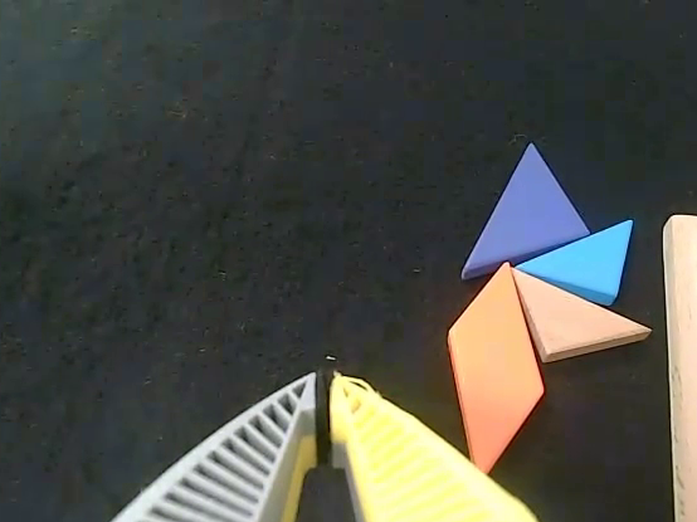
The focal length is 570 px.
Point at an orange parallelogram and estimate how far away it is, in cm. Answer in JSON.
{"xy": [496, 371], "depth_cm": 17.2}
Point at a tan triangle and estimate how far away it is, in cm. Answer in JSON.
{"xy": [569, 326], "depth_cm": 17.9}
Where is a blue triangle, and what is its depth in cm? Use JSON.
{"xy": [585, 267], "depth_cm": 18.9}
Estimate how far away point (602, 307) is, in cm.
18.2
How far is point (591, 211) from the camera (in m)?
0.21
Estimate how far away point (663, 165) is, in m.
0.22
